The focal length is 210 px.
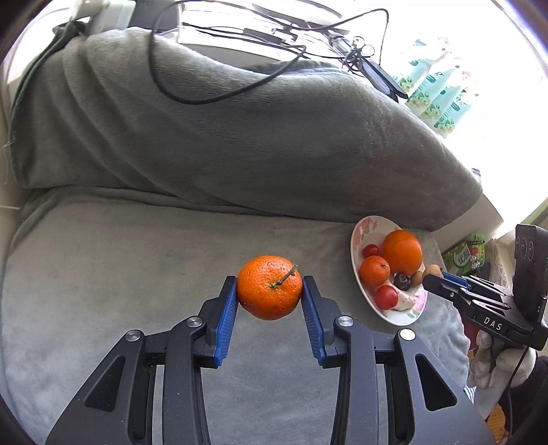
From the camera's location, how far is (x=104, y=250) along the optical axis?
0.595ft

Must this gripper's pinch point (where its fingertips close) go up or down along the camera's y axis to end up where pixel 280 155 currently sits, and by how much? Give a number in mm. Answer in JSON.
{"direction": "up", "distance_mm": 99}

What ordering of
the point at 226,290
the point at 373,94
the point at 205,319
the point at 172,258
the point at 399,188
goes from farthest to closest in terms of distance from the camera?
1. the point at 399,188
2. the point at 172,258
3. the point at 373,94
4. the point at 226,290
5. the point at 205,319

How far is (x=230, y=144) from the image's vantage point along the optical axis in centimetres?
16.5

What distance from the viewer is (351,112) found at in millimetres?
153

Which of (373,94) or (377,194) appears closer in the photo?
(373,94)

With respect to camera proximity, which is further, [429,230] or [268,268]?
[429,230]

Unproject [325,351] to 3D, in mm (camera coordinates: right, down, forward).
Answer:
(20, 45, 66)

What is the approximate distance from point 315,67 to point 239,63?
0.061 metres

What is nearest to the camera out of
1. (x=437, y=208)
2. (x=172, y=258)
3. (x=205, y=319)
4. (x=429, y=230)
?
(x=205, y=319)

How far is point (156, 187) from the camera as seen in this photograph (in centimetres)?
21.8

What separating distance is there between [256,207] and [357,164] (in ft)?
0.434

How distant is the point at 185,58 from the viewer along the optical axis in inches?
3.69

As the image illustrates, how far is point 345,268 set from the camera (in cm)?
27.7

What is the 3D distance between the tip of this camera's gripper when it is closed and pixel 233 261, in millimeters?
109

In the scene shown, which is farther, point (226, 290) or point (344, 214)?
point (344, 214)

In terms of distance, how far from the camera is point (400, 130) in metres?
0.179

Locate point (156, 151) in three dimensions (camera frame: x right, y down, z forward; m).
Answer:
(-0.107, -0.072, 0.169)

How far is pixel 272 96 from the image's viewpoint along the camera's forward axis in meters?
0.124

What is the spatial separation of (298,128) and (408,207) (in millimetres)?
277

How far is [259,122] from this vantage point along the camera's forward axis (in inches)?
5.81

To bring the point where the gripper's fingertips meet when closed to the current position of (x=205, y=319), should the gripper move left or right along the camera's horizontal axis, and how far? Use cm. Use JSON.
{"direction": "left", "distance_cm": 2.7}

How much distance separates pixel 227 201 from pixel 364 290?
0.201 meters

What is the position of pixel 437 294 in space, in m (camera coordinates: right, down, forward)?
(0.172, 0.068, 0.157)

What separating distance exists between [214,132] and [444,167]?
0.317 m

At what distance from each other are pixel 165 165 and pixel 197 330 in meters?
0.171

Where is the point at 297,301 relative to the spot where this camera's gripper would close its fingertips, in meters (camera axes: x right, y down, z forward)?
(0.015, 0.004, -0.025)
